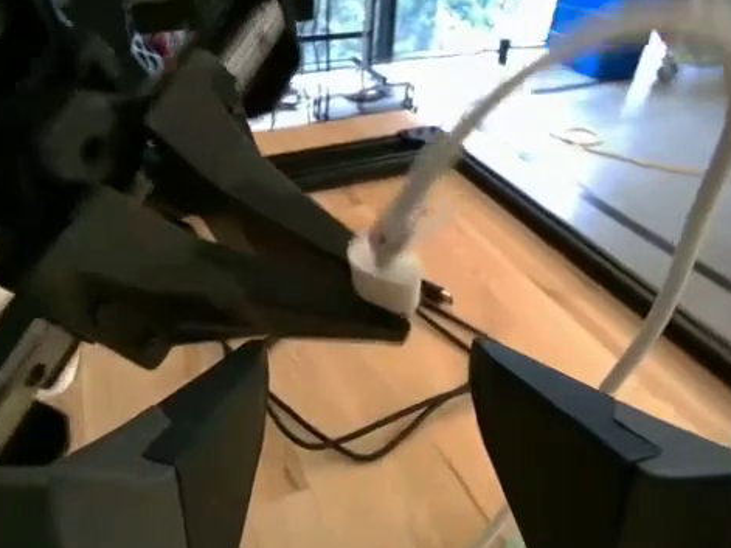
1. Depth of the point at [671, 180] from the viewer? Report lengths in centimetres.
259.7 centimetres
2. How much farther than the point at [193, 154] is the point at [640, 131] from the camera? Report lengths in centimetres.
294.4 centimetres
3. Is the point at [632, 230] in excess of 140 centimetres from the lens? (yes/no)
yes
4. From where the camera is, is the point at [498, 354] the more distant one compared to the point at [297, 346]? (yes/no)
no
